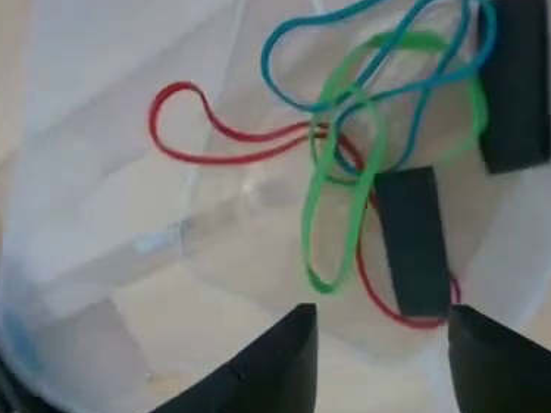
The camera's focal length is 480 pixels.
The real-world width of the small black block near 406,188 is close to 2.0 centimetres.
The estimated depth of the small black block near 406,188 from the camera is 15.4 centimetres.
